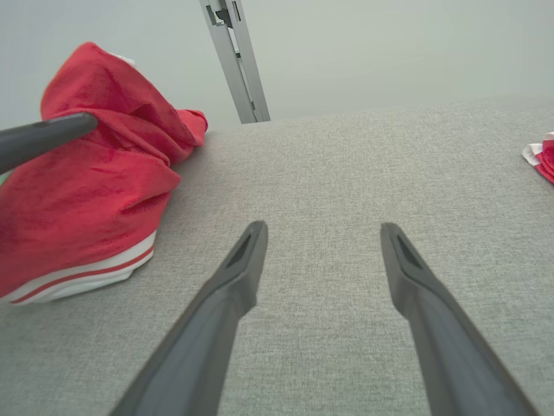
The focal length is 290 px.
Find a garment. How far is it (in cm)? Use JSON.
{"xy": [57, 228], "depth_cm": 17.6}
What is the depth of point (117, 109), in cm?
19.8
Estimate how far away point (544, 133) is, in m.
0.28
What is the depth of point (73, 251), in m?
0.18
